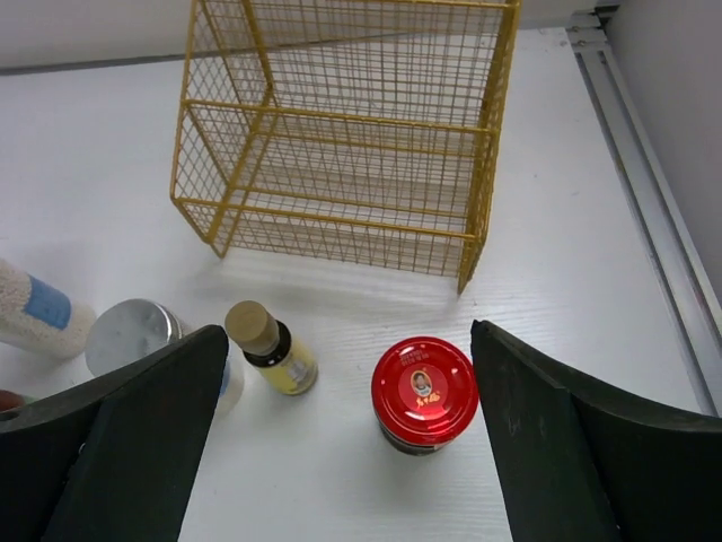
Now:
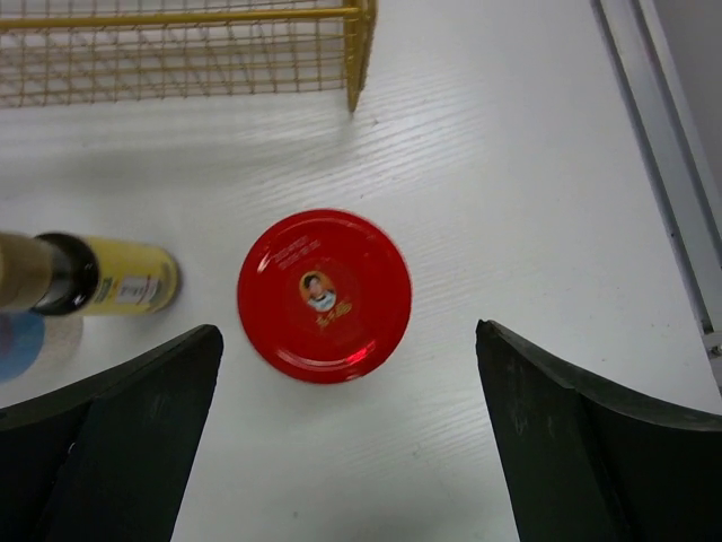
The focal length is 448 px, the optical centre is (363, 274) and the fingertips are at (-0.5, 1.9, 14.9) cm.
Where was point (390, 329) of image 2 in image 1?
[461, 418]
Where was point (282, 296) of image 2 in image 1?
[399, 381]
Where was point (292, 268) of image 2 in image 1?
[409, 366]
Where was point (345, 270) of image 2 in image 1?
[440, 375]
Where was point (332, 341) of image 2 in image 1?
[423, 416]
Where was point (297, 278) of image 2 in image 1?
[410, 372]
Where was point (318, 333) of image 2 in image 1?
[416, 409]
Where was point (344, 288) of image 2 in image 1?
[437, 386]
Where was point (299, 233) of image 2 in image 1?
[417, 347]
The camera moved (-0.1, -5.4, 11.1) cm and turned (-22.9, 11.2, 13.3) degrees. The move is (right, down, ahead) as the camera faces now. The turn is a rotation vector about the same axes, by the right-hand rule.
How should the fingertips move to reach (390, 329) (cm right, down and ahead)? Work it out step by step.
Same point in image 1: (461, 418)
Lens distortion: small
Without the rotation = (461, 418) rotated by (22.9, -11.2, -13.3) degrees = (378, 219)
Shift in y = 219 - 329 = -110 px
Pixels from centre = 219 - 274 = -55 px
Depth = (focal length * move down - pixels from centre * move ahead) / shift = (448 * (-5.4) - (-55) * 11.1) / (-110) = (-2419.2 - (-610.5)) / (-110) = -1808.7 / (-110) = 16.4 cm
Right of the camera = (x - centre x) * depth / focal length = (390 - 363) * 16.4 / 448 = 1.0 cm
Down from the camera = (y - centre y) * depth / focal length = (329 - 274) * 16.4 / 448 = 2.0 cm
Offset = (right, down, depth) - fingertips = (1.0, 2.0, 16.4) - (-0.5, 1.9, 14.9) = (1.5, 0.1, 1.5) cm
Would the fingertips close on that exact spot? maybe
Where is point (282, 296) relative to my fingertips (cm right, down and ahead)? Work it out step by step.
Same point in image 1: (399, 381)
Lens distortion: small
Without the rotation = (399, 381) rotated by (22.9, -11.2, -13.3) degrees = (313, 200)
Shift in y = 200 - 296 = -96 px
Pixels from centre = 200 - 274 = -74 px
Depth = (focal length * move down - pixels from centre * move ahead) / shift = (448 * (-5.4) - (-74) * 11.1) / (-96) = (-2419.2 - (-821.4)) / (-96) = -1597.8 / (-96) = 16.6 cm
Right of the camera = (x - centre x) * depth / focal length = (282 - 363) * 16.6 / 448 = -3.0 cm
Down from the camera = (y - centre y) * depth / focal length = (296 - 274) * 16.6 / 448 = 0.8 cm
Offset = (right, down, depth) - fingertips = (-3.0, 0.8, 16.6) - (-0.5, 1.9, 14.9) = (-2.5, -1.1, 1.7) cm
Would the fingertips close on that exact spot? no
